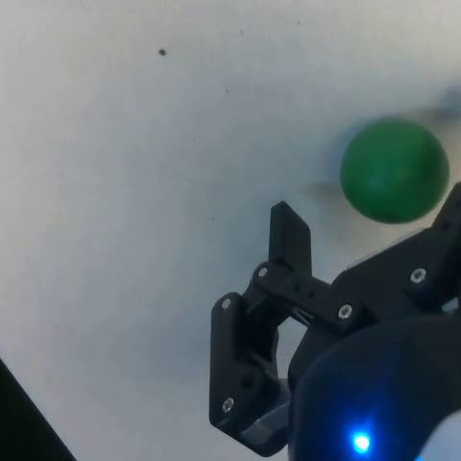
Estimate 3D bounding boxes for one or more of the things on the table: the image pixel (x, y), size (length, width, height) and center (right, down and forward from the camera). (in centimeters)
- green ball: [394, 171]; [4.0, 3.4, 4.3]; [6.6, -2.9, 23.3] cm

